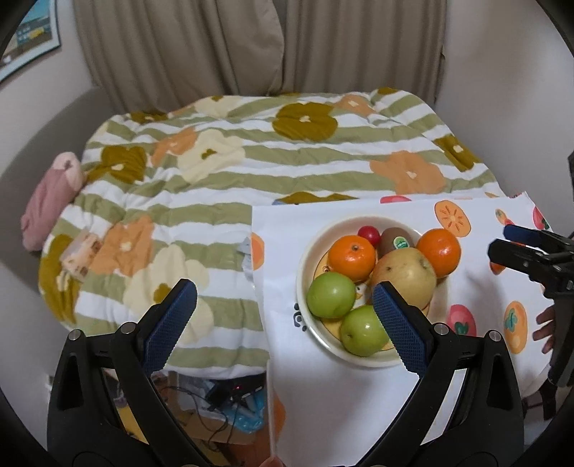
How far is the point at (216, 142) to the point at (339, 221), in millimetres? Roughly 662 millimetres
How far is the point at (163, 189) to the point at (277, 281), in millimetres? Roughly 596 millimetres
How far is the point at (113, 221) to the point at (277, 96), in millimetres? Roughly 960 millimetres
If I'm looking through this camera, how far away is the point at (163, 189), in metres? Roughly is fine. Roughly 0.67 metres
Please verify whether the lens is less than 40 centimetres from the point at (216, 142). No
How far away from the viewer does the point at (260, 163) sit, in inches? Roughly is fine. Roughly 28 inches
